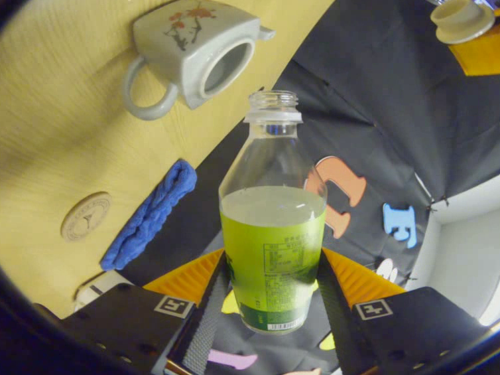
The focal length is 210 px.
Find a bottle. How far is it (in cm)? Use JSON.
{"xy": [272, 192], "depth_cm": 10.1}
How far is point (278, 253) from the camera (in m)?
0.097
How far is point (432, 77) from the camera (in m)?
0.718
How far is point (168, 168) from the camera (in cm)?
38.2
